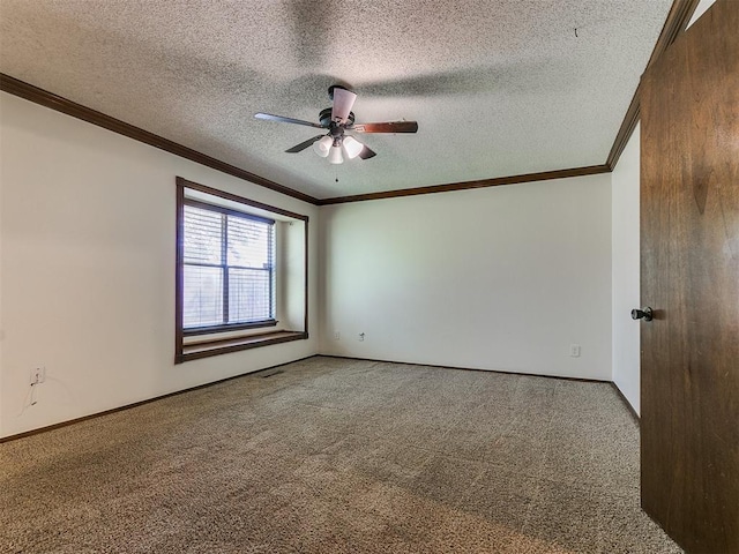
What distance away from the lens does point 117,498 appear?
172 centimetres

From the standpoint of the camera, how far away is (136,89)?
8.03 feet

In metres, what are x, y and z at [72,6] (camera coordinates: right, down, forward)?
(-1.41, -1.28, 1.71)

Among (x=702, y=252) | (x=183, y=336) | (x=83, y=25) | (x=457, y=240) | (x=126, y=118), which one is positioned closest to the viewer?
(x=702, y=252)

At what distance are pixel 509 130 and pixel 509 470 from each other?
100 inches

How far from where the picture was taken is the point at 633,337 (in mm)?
2971

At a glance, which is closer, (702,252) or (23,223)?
(702,252)

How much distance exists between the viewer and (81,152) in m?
2.75

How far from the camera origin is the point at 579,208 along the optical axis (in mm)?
4008

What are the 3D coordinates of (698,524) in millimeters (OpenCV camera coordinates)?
(1180, 890, 1302)

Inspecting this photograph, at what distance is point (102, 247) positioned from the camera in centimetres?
287

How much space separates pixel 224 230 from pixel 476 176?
3.13 metres

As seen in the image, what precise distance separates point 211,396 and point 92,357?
3.30 ft

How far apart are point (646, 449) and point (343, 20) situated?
2451 millimetres

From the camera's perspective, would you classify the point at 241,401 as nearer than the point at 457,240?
Yes

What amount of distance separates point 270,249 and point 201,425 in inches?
117

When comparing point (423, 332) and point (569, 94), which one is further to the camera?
point (423, 332)

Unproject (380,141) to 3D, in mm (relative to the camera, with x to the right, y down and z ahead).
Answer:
(99, -1223, 3268)

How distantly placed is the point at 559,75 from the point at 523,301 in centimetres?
259

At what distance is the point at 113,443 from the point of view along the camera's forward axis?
7.63ft

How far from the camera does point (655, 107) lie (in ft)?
5.23

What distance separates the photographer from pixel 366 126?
8.07 feet

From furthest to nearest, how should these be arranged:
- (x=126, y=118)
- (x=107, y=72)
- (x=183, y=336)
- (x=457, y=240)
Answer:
1. (x=457, y=240)
2. (x=183, y=336)
3. (x=126, y=118)
4. (x=107, y=72)
